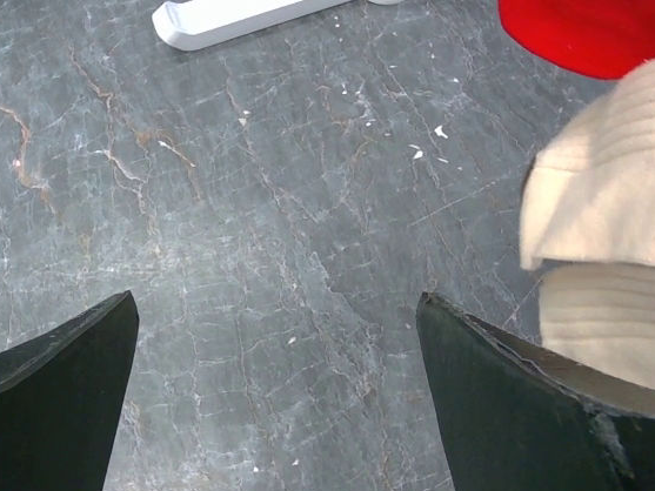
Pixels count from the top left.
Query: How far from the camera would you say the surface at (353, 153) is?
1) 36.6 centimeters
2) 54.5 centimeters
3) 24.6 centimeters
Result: 1
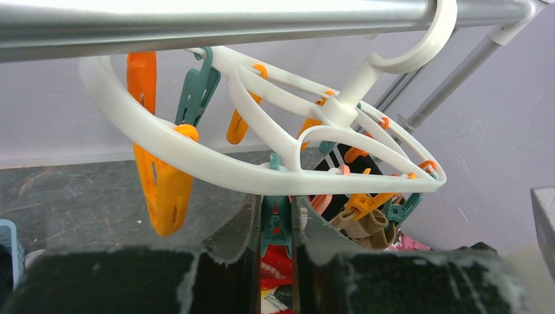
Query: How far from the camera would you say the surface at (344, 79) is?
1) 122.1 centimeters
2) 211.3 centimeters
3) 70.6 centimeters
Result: 3
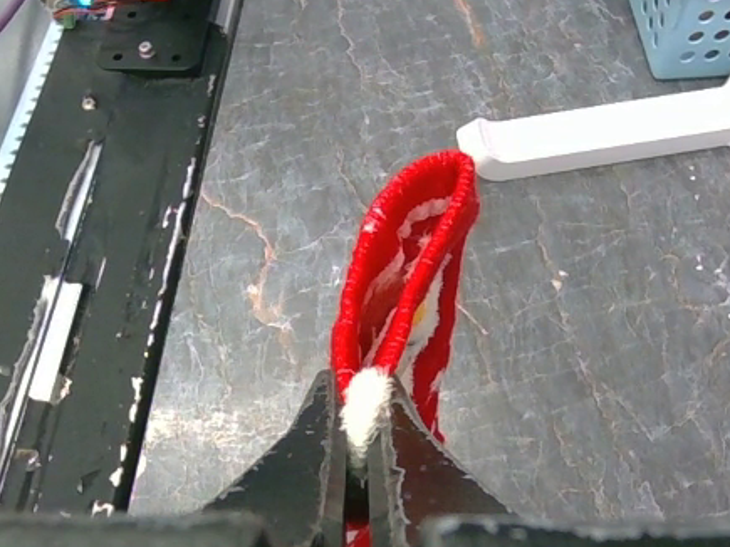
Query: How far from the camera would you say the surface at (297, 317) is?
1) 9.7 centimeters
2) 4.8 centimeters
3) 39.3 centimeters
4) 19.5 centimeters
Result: 3
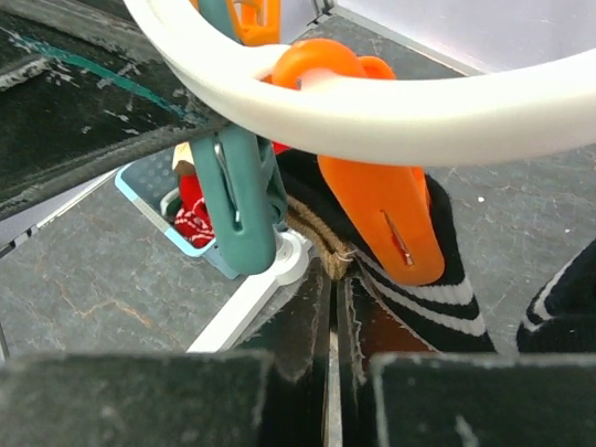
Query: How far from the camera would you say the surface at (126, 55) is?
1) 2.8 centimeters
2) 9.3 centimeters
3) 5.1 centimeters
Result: 2
